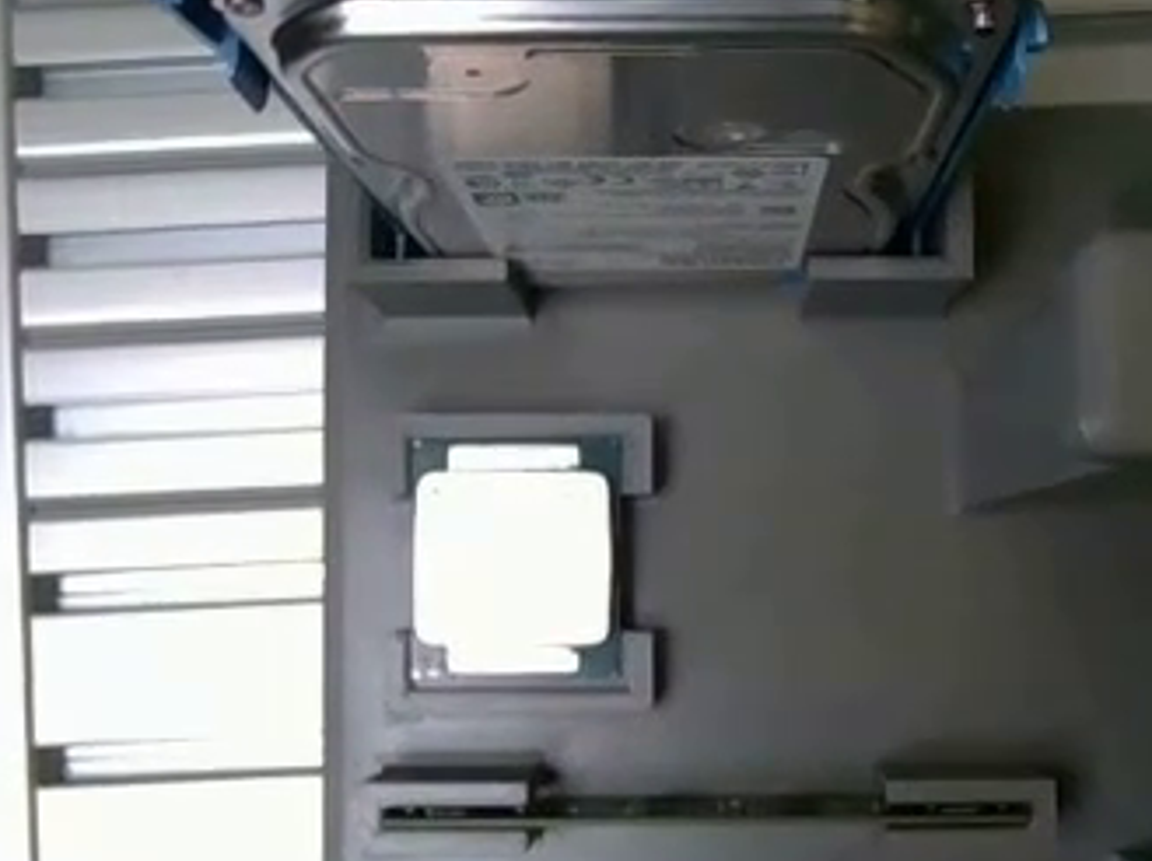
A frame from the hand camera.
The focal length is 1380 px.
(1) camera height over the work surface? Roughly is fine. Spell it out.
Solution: thirty-two centimetres
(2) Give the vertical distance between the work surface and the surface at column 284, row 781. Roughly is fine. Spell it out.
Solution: zero centimetres
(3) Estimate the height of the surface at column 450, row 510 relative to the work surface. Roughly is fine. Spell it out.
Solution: two centimetres
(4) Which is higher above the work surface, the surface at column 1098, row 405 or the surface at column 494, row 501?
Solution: the surface at column 1098, row 405
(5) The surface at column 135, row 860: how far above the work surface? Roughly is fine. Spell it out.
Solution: zero centimetres
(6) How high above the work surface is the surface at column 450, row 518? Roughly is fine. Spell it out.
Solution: two centimetres
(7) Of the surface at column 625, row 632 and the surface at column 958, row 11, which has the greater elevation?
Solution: the surface at column 958, row 11
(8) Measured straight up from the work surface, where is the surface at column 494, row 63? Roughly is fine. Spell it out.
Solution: fourteen centimetres
